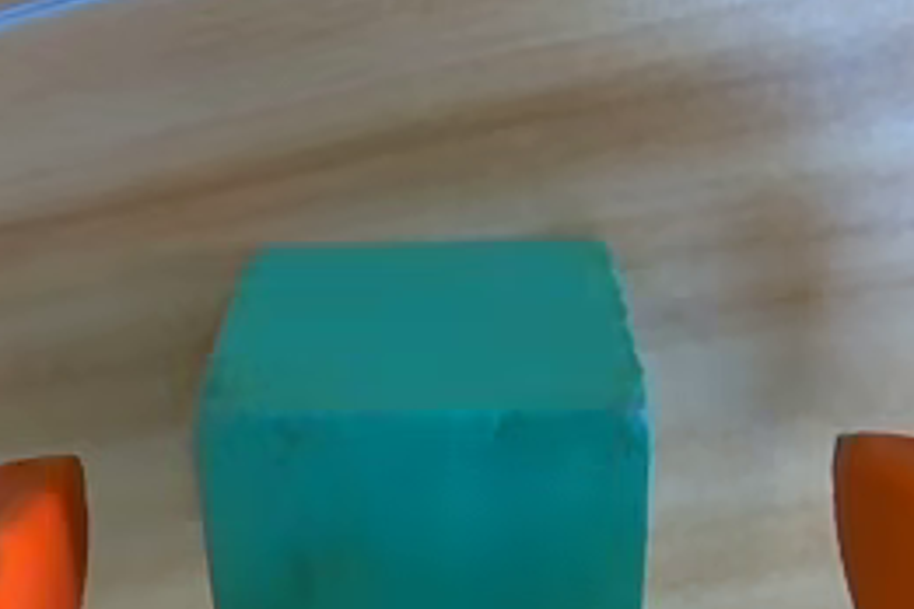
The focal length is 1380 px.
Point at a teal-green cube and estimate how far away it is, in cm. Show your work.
Location: (425, 411)
Opposite edges: (204, 498), (646, 498)
Apparent size = 646 - 204 = 442 px
True size ≈ 4.0 cm
Distance = focal length × true size / apparent size = 1380 × 4.0 / 442 = 12.5 cm
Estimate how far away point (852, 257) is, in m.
0.15
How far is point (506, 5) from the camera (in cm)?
14.2
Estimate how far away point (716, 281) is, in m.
0.16
